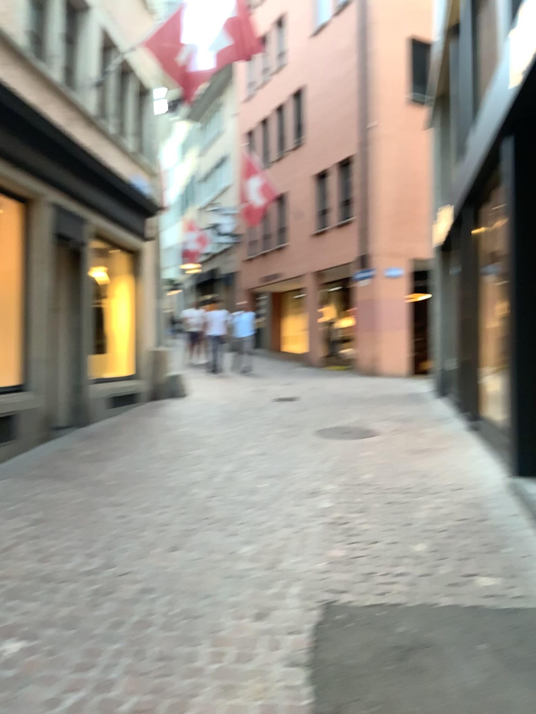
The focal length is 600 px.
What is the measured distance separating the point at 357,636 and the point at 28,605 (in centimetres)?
154

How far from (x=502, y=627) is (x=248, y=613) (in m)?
1.09

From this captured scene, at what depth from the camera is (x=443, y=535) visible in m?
3.60

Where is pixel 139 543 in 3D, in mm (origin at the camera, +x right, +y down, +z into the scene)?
(-755, 1156, 3557)

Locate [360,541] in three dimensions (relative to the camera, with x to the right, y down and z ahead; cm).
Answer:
(55, 114, 355)

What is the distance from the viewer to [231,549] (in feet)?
11.3

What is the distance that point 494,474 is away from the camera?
480 cm

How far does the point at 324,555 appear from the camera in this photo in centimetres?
335

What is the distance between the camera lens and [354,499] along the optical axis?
437 cm

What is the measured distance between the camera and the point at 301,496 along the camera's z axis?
4.48 m

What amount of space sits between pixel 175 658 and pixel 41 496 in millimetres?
2551

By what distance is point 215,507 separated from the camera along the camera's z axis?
4.24m

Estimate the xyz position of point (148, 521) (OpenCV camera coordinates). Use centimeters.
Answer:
(-78, 114, 395)

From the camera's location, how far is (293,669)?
2.25m

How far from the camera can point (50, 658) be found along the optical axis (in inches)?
93.5
